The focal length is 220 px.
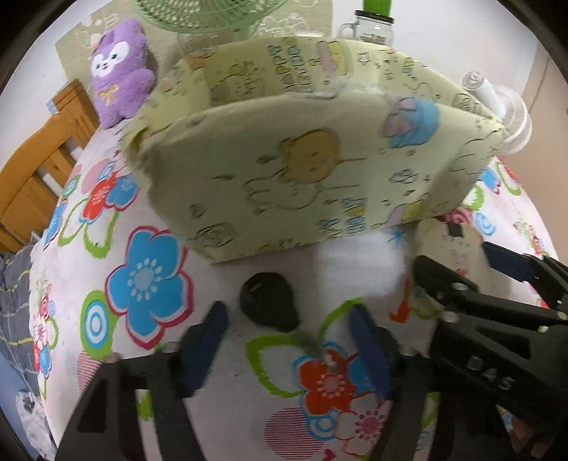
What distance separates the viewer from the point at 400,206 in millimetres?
113

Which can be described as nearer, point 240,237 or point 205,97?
point 240,237

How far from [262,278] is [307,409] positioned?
0.083 metres

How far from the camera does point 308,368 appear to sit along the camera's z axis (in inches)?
4.28

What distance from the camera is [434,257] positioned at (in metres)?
0.126

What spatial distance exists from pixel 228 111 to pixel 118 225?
17.9cm

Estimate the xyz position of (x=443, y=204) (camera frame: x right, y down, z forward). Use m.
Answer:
(0.112, -0.031, 0.125)

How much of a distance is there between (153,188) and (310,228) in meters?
0.079

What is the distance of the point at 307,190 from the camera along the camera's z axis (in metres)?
0.085

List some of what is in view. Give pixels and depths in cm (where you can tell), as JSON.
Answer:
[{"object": "purple plush", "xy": [118, 67]}, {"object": "black key", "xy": [268, 301], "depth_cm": 12.4}, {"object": "pale green fabric box", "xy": [302, 159], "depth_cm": 6.7}]

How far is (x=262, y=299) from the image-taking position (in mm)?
125

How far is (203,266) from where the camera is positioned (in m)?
0.138

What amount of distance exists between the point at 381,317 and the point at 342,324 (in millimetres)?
25

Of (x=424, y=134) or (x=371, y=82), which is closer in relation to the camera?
(x=424, y=134)

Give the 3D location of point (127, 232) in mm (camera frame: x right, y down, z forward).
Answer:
(-140, -14, 154)

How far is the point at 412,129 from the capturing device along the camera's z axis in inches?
2.39

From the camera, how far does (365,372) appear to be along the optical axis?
105mm

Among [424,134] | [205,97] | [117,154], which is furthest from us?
[117,154]
